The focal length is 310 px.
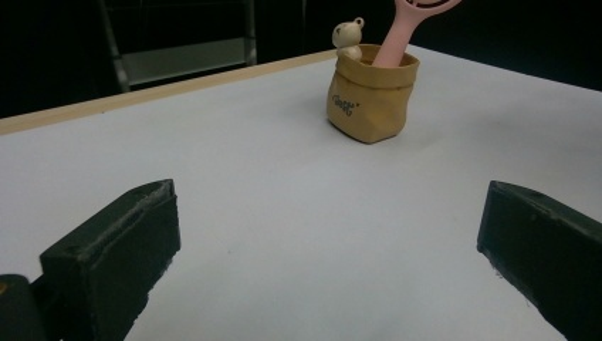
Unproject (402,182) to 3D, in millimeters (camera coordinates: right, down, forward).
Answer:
(87, 10, 265)

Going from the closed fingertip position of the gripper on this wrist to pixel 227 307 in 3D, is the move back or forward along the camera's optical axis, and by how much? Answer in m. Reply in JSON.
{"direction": "forward", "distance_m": 0.053}

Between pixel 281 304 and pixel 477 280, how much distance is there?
0.399 feet

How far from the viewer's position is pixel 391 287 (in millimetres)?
182

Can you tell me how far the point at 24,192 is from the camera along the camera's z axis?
23.0 centimetres

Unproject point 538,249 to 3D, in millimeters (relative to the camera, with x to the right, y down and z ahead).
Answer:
(50, 17, 64)

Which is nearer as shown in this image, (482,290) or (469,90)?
(482,290)

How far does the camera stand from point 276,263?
19.1cm

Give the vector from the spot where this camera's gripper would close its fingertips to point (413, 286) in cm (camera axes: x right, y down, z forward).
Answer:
(5.8, 6.2, 7.0)

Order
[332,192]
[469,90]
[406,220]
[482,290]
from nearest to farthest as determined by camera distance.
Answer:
1. [482,290]
2. [406,220]
3. [332,192]
4. [469,90]

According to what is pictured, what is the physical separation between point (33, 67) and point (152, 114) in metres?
1.11

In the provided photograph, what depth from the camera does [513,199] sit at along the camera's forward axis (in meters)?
0.07

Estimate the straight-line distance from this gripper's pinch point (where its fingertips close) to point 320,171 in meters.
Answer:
0.16

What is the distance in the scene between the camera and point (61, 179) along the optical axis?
244 millimetres

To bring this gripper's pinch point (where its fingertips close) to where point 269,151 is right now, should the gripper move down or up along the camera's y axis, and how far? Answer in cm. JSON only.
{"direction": "up", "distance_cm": 2.6}

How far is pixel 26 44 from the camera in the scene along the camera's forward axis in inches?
40.79

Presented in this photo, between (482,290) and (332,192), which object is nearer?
(482,290)

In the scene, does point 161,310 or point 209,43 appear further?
point 209,43

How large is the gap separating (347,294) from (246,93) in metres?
0.30

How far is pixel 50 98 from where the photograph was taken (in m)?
1.17

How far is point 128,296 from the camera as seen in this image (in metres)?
0.07

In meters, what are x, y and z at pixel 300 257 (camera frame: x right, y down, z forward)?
(-0.001, 0.055, 0.196)

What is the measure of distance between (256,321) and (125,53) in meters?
1.69

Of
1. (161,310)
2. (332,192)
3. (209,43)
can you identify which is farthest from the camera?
(209,43)

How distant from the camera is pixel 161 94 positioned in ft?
1.44

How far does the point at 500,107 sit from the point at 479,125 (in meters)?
0.08

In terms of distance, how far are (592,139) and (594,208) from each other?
0.15 m
